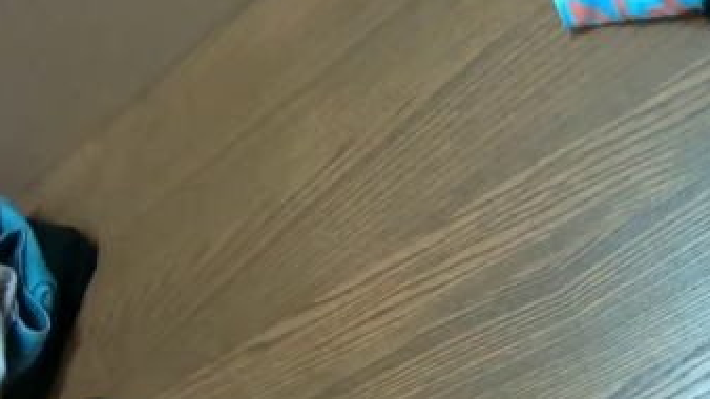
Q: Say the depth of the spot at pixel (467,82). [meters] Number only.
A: 0.544
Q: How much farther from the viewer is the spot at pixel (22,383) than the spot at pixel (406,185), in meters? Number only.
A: 0.209
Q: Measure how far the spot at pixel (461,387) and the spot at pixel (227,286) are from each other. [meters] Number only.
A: 0.266
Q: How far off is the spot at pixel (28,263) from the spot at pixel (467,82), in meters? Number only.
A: 0.513
